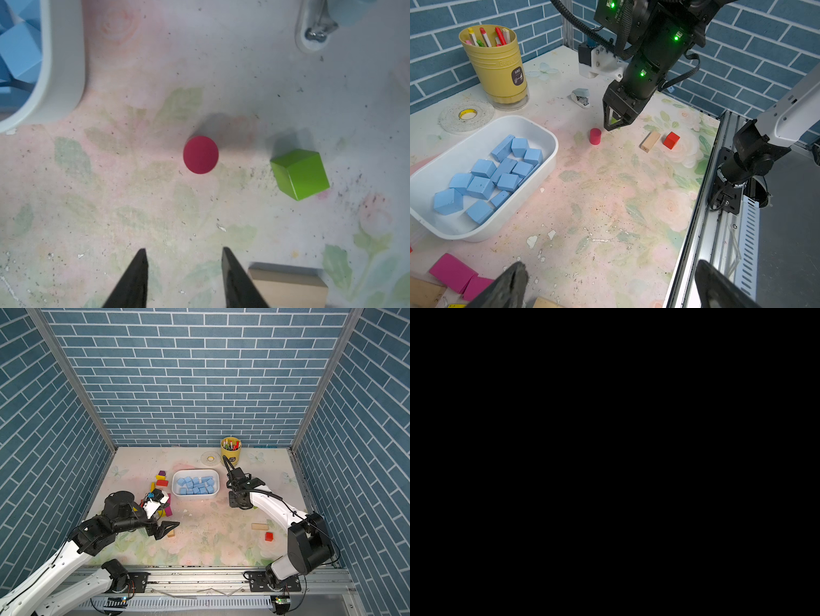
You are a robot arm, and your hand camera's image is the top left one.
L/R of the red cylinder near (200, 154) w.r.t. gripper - right
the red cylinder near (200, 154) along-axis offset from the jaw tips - 0.071 metres
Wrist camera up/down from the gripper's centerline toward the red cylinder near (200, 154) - up
